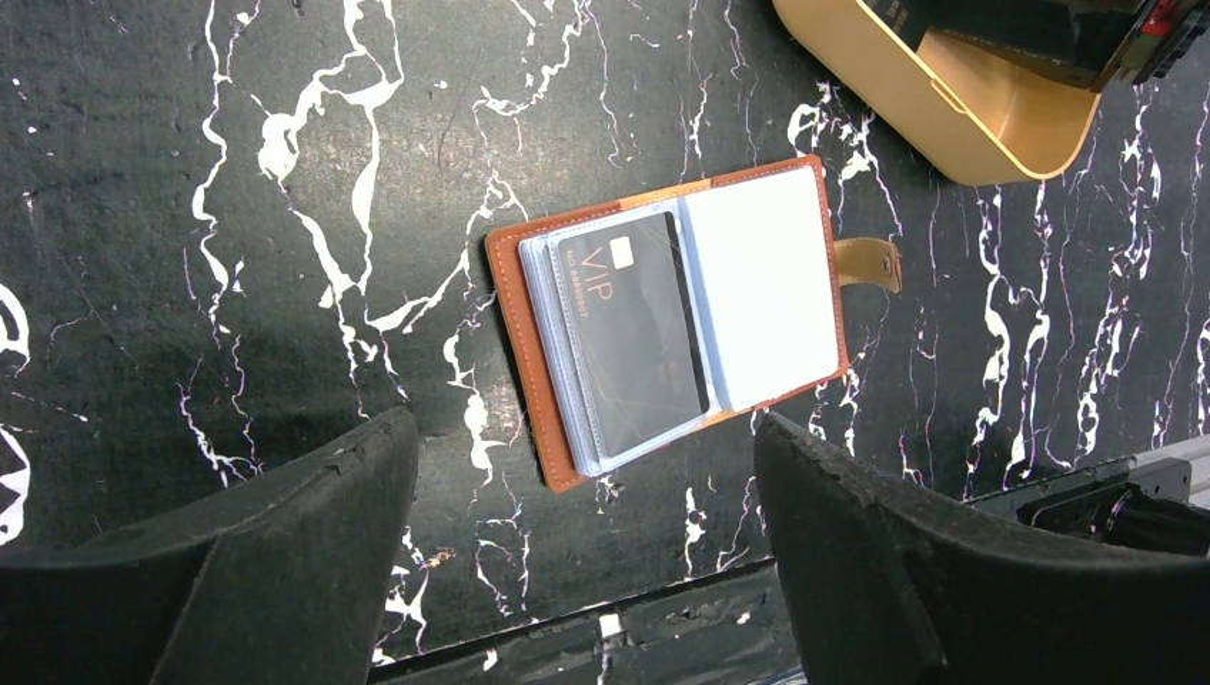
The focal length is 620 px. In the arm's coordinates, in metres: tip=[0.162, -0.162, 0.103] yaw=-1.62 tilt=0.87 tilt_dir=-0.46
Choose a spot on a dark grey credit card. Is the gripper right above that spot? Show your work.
Dark grey credit card: pixel (624, 293)
Where the gripper would land: (481, 374)
Offset right in the picture ~ 0.052 m
Offset up in the picture ~ 0.031 m
Picture right, in the arm's axes = (cos(yaw), sin(yaw)) = (cos(-1.62), sin(-1.62)) = (-0.049, -0.999)
Picture up, in the arm's axes = (-sin(yaw), cos(yaw)) = (0.999, -0.049)
Move = offset right * picture right + offset up * picture up = 0.052 * (-0.049, -0.999) + 0.031 * (0.999, -0.049) = (0.028, -0.053) m
Target = tip + move = (0.162, -0.162) + (0.028, -0.053) = (0.190, -0.215) m
Distance to move = sqrt(0.028**2 + (-0.053)**2) = 0.060 m
Lined up (within 0.02 m)? 0.060 >= 0.02, so no
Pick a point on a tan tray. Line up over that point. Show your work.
Tan tray: pixel (939, 84)
Where the gripper would land: (481, 374)
Offset right in the picture ~ 0.186 m
Offset up in the picture ~ 0.118 m
Picture right, in the arm's axes = (cos(yaw), sin(yaw)) = (cos(-1.62), sin(-1.62)) = (-0.049, -0.999)
Picture up, in the arm's axes = (-sin(yaw), cos(yaw)) = (0.999, -0.049)
Move = offset right * picture right + offset up * picture up = 0.186 * (-0.049, -0.999) + 0.118 * (0.999, -0.049) = (0.109, -0.192) m
Target = tip + move = (0.162, -0.162) + (0.109, -0.192) = (0.271, -0.354) m
Distance to move = sqrt(0.109**2 + (-0.192)**2) = 0.221 m
Lined up to begin with (within 0.02 m)? 0.221 >= 0.02, so no
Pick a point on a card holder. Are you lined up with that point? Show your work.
Card holder: pixel (771, 210)
Where the gripper would land: (481, 374)
Offset right in the picture ~ 0.121 m
Offset up in the picture ~ 0.065 m
Picture right, in the arm's axes = (cos(yaw), sin(yaw)) = (cos(-1.62), sin(-1.62)) = (-0.049, -0.999)
Picture up, in the arm's axes = (-sin(yaw), cos(yaw)) = (0.999, -0.049)
Move = offset right * picture right + offset up * picture up = 0.121 * (-0.049, -0.999) + 0.065 * (0.999, -0.049) = (0.059, -0.124) m
Target = tip + move = (0.162, -0.162) + (0.059, -0.124) = (0.221, -0.286) m
Distance to move = sqrt(0.059**2 + (-0.124)**2) = 0.137 m
Lined up (within 0.02 m)? 0.137 >= 0.02, so no
